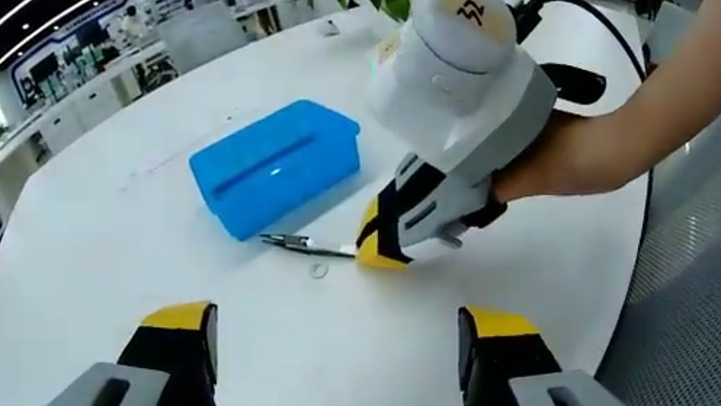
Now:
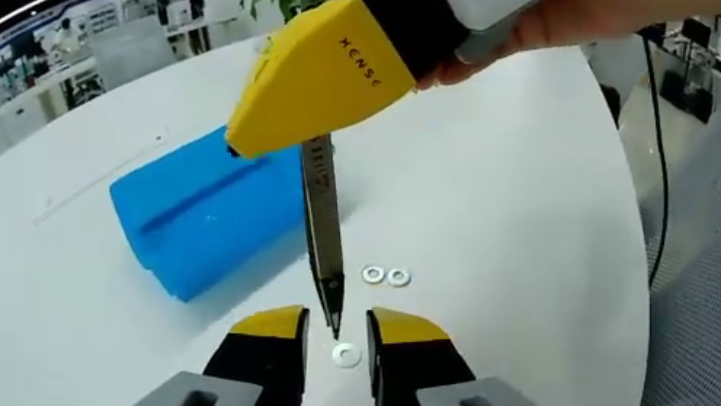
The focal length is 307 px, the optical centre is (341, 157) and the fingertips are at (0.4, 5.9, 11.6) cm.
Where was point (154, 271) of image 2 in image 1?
[223, 221]
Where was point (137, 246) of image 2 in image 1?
[212, 204]
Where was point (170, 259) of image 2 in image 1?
[236, 211]
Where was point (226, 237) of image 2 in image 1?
[279, 191]
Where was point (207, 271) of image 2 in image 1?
[266, 217]
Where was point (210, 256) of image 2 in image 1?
[266, 206]
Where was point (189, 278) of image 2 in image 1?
[251, 224]
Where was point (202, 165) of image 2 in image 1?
[267, 138]
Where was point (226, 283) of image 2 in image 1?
[279, 223]
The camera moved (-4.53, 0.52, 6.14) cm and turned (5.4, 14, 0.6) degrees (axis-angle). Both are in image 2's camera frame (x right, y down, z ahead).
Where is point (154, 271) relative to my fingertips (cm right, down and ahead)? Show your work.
Match in image 1: (223, 221)
Lens distortion: too large to triangulate
Depth ≈ 15.4 cm
Right of the camera ≈ -11.5 cm
Down from the camera ≈ 7.0 cm
From the fingertips = (right, down, depth) - fingertips = (-11.5, 7.0, 15.4) - (0.4, 5.9, 11.6) = (-11.9, 1.1, 3.8) cm
Between the fingers? no
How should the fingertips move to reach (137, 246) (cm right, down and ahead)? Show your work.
Match in image 1: (212, 204)
Lens distortion: too large to triangulate
Depth ≈ 15.5 cm
Right of the camera ≈ -12.8 cm
Down from the camera ≈ 5.5 cm
From the fingertips = (right, down, depth) - fingertips = (-12.8, 5.5, 15.5) - (0.4, 5.9, 11.6) = (-13.2, -0.4, 3.9) cm
Between the fingers? no
